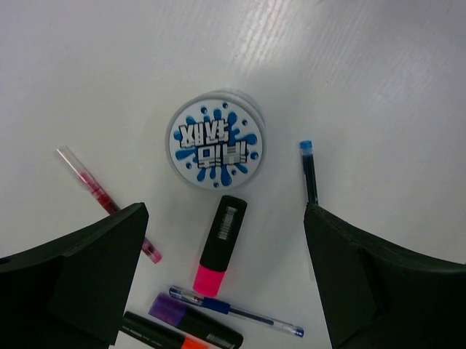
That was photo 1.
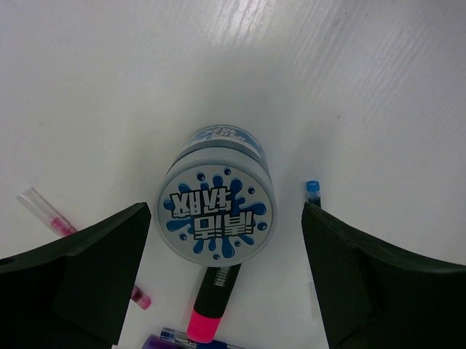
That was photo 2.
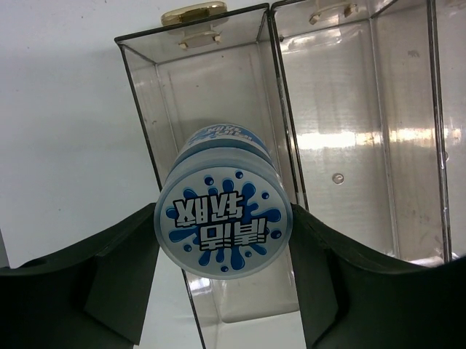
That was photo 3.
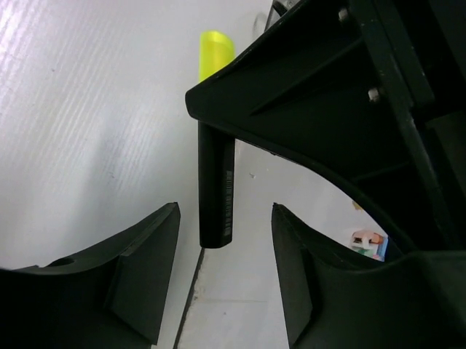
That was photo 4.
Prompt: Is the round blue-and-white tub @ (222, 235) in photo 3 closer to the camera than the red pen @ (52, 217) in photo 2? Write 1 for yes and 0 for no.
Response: 1

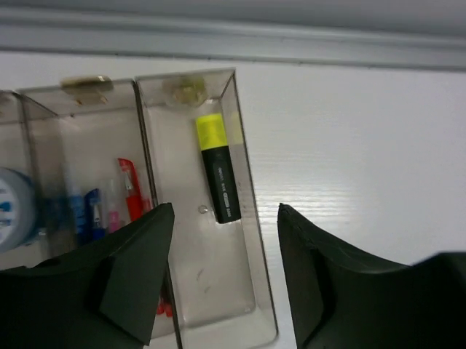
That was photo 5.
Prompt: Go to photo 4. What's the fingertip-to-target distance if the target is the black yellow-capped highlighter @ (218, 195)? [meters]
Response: approx. 0.016 metres

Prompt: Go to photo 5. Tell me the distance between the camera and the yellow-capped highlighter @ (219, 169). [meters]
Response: approx. 0.271 metres

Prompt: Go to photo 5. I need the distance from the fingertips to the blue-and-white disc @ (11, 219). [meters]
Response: approx. 0.148 metres

